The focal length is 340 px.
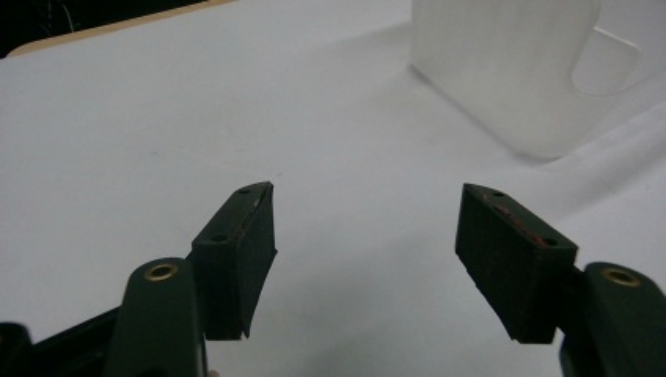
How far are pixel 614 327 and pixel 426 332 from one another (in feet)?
0.309

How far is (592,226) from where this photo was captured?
167mm

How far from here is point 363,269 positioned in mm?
158

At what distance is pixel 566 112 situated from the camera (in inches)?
6.40

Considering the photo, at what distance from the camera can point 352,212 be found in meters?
0.178

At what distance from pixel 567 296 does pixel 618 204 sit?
0.145 m

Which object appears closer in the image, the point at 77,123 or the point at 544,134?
the point at 544,134

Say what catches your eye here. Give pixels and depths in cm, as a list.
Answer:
- tub (509, 71): 17.5 cm

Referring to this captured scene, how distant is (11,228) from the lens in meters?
0.179

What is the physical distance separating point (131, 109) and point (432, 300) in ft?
0.757

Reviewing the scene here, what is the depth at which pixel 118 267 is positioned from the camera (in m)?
0.163

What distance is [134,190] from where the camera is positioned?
19.2 centimetres

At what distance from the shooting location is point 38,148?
0.710 ft

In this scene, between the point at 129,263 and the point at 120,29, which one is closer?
the point at 129,263

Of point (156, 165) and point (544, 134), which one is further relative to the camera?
point (156, 165)

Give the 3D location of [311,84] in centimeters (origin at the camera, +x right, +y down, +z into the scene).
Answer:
(-1.6, -7.6, 24.8)

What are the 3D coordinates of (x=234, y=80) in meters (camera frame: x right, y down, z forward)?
(-0.073, -0.080, 0.254)
